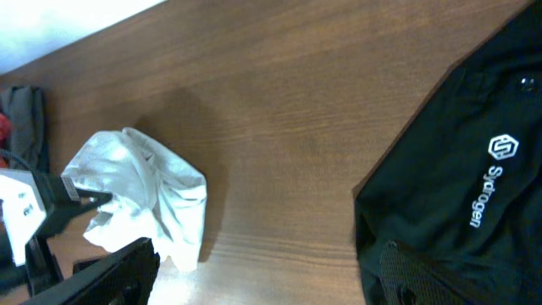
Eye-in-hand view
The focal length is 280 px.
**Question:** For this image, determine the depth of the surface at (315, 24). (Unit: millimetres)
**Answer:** 349 mm

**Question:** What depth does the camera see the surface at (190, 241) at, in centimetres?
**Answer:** 41.3 cm

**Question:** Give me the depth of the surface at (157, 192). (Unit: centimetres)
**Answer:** 40.7 cm

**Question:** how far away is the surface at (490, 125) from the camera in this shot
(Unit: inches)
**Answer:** 10.5 in

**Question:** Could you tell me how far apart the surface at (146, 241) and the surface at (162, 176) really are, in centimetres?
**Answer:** 35.9 cm

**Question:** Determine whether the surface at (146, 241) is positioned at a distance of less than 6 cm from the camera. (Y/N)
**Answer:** N

